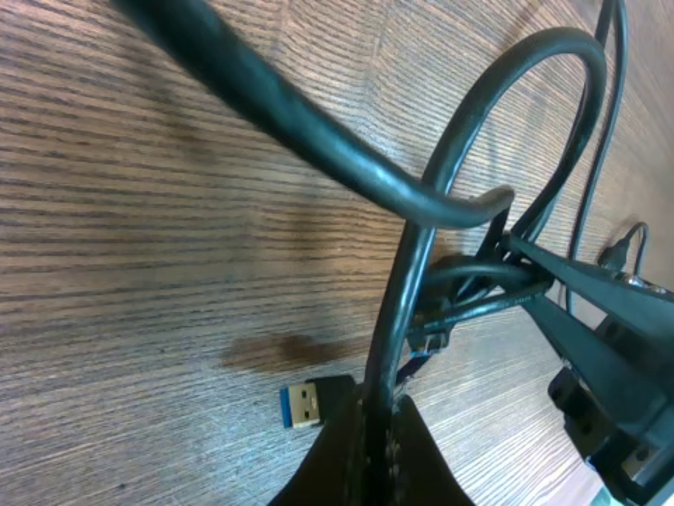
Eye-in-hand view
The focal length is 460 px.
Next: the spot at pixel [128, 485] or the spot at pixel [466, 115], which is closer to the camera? the spot at pixel [466, 115]
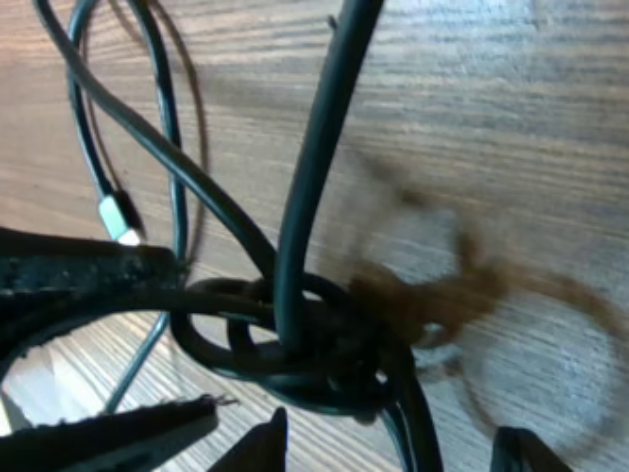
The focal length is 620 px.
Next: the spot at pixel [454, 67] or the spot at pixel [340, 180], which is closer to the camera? the spot at pixel [454, 67]
